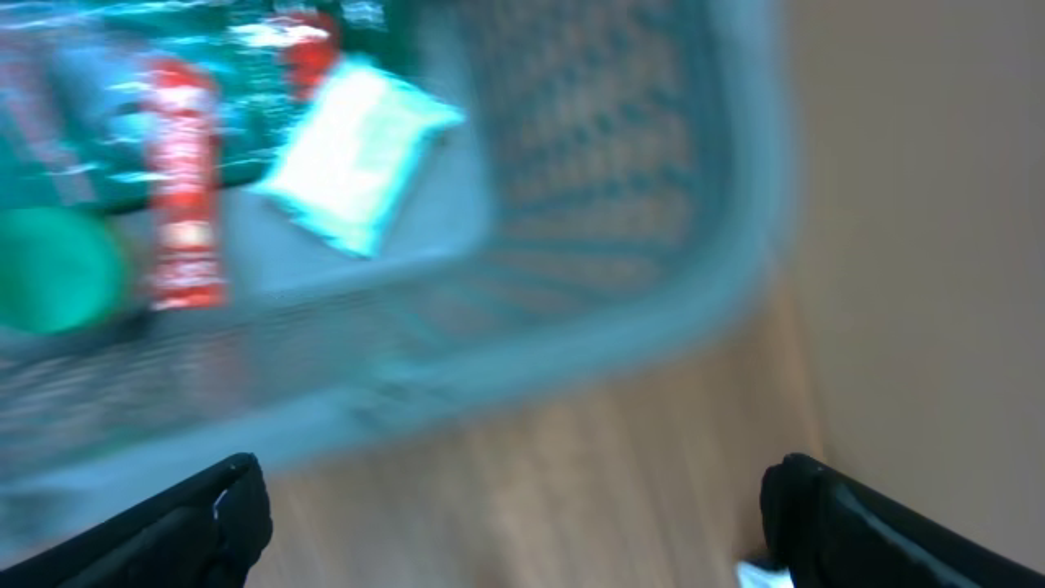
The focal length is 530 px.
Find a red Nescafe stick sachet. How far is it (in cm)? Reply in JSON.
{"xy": [183, 98], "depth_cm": 32.6}
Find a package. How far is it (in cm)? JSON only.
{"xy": [361, 138], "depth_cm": 36.0}
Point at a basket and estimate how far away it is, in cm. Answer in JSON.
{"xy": [626, 105], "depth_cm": 25.8}
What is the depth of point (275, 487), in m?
0.408
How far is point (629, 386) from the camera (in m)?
0.516
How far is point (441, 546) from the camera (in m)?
0.453
